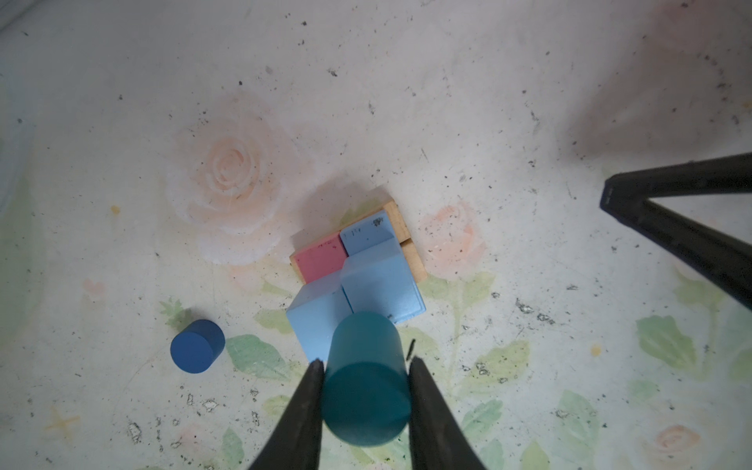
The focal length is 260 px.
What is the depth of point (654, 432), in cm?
19.5
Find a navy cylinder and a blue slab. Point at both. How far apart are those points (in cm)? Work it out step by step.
Navy cylinder: at (197, 346), depth ~ 17.9 cm
Blue slab: at (319, 307), depth ~ 12.3 cm
Gap in the image plane ~ 10.2 cm
Depth gap = 17.9 - 12.3 = 5.6 cm
Straight-line distance = sqrt(gap in the image plane**2 + depth gap**2) = sqrt(10.2**2 + 5.6**2) = 11.6 cm
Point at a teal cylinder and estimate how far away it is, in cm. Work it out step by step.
Location: (366, 390)
Edge pixels: (324, 379), (407, 379)
Size in the image = 407 - 324 = 83 px
Actual size ~ 2.6 cm
Depth = focal length * actual size / size in the image = 260 * 2.6 / 83 = 8.1 cm
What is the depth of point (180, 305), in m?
0.192
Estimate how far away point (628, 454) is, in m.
0.199
